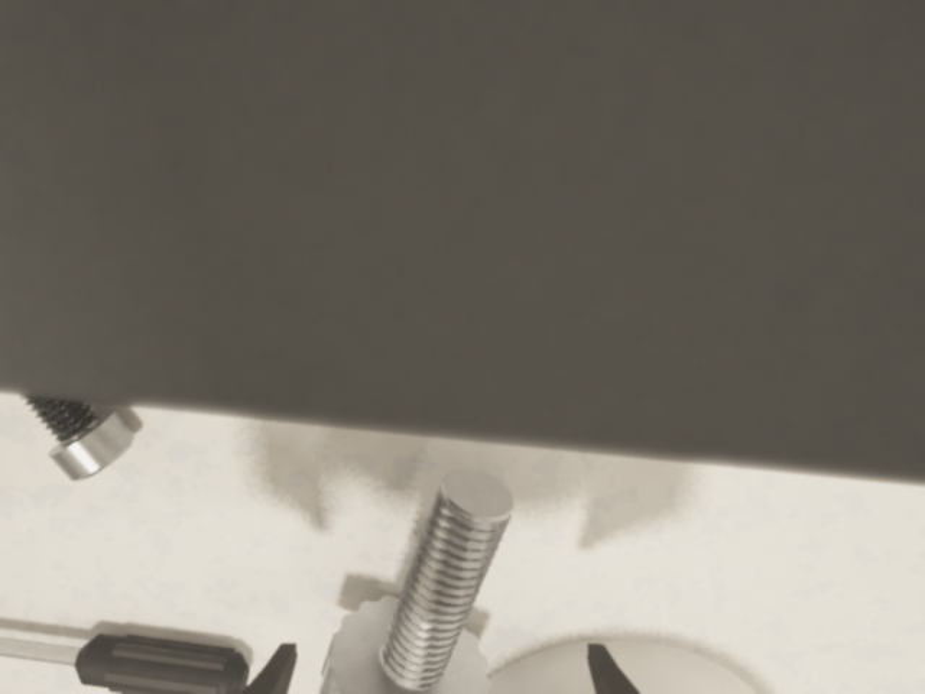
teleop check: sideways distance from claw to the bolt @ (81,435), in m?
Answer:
0.077 m to the left
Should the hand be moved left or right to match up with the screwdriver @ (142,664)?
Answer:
left
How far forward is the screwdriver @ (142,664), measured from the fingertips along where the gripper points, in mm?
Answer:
34 mm
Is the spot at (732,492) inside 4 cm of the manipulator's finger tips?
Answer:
no
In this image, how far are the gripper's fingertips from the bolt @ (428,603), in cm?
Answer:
1.0 cm
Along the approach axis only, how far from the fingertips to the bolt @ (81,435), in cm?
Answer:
1.6 cm
